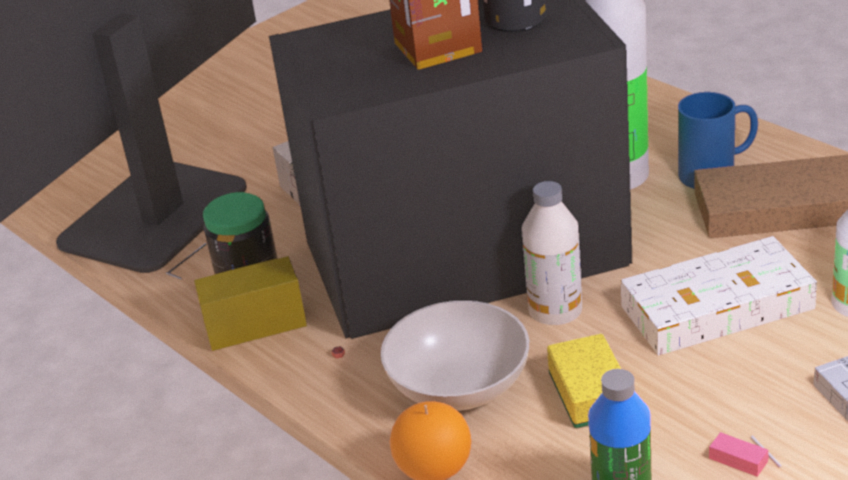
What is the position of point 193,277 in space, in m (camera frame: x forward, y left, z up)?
(1.761, 0.280, -0.046)

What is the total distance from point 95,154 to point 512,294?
2.289 ft

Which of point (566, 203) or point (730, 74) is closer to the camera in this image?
point (566, 203)

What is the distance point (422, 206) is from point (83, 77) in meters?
0.453

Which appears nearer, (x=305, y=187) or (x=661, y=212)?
(x=305, y=187)

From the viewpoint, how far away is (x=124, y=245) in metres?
1.816

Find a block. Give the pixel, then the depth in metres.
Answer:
[738, 454], 1.394 metres

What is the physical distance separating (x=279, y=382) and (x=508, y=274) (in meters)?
0.286

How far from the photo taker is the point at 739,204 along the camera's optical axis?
5.586 feet

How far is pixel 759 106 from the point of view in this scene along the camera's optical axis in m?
3.450

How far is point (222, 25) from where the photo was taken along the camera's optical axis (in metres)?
1.921

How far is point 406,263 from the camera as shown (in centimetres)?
159.4

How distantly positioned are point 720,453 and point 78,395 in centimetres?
172.8

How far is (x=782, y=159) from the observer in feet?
6.024

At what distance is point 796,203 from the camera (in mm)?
1692

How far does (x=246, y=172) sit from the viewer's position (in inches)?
76.68

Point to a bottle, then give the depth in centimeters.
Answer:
(552,258), 155.9 centimeters

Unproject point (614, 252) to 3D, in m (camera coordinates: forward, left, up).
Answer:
(1.669, -0.220, -0.014)
